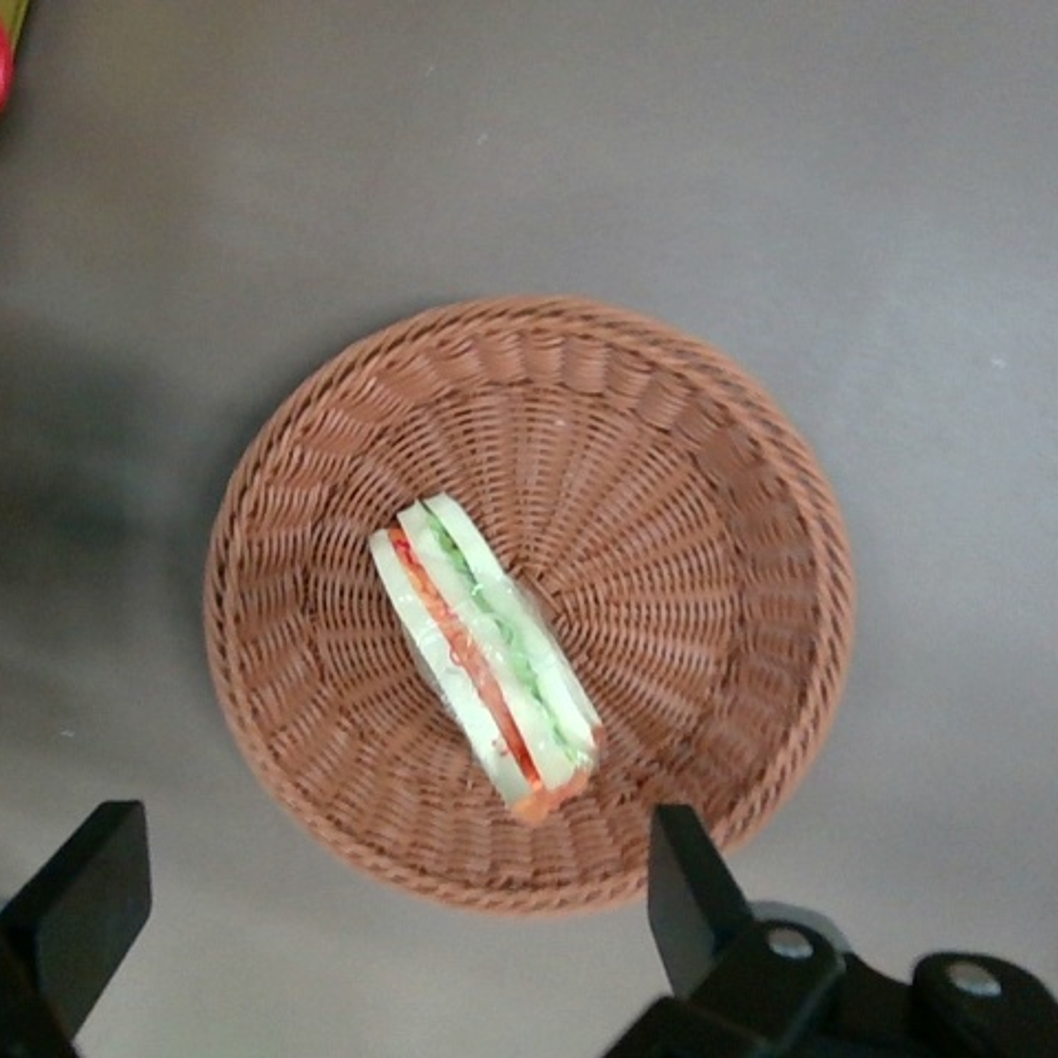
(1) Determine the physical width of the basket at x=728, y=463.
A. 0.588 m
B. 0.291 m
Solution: B.
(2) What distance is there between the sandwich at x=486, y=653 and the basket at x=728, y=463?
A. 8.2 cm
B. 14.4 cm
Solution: B.
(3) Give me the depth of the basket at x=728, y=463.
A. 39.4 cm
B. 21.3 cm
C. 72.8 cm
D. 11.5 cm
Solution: A.
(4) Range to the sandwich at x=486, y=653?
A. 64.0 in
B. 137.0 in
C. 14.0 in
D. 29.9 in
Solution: C.
